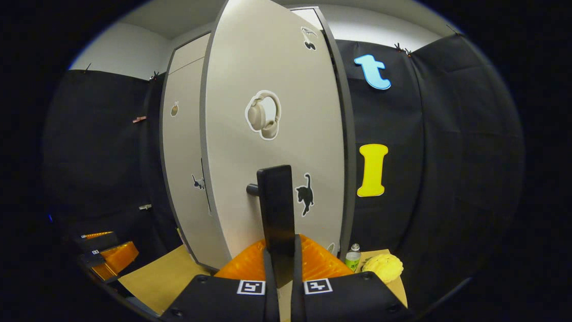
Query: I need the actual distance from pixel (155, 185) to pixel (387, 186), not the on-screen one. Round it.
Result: about 145 centimeters
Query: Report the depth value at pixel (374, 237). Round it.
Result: about 82 centimeters
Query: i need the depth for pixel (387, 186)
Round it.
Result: about 77 centimeters
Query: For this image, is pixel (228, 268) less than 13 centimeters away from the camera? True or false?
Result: true
